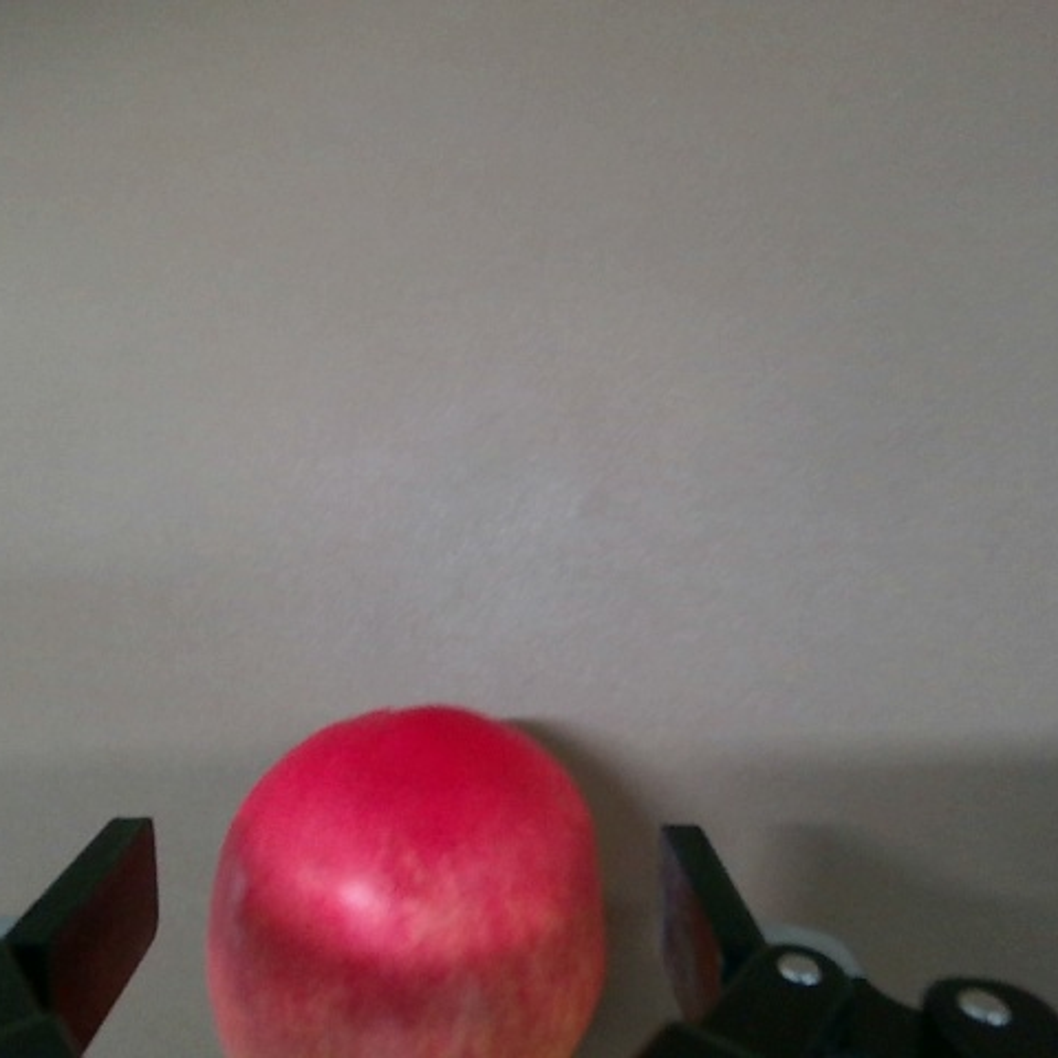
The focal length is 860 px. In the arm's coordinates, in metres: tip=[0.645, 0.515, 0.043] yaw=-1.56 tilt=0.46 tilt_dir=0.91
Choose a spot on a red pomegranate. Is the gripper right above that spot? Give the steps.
Red pomegranate: pixel (408, 893)
Where the gripper would land: (414, 842)
Gap right in the picture ≈ 0.011 m
Gap up in the picture ≈ -0.002 m
Picture right, in the arm's axes = (cos(yaw), sin(yaw)) = (cos(-1.56), sin(-1.56)) = (0.011, -1.000)
Picture up, in the arm's axes = (-sin(yaw), cos(yaw)) = (1.000, 0.011)
Move = gap right × picture right + gap up × picture up = 0.011 × (0.011, -1.000) + (-0.002) × (1.000, 0.011) = (-0.002, -0.011) m
Target = tip + move = (0.645, 0.515) + (-0.002, -0.011) = (0.643, 0.504) m
Length of the move = √((-0.002)² + (-0.011)²) = 0.011 m
Lined up (within 0.02 m)? 0.011 < 0.02, so yes
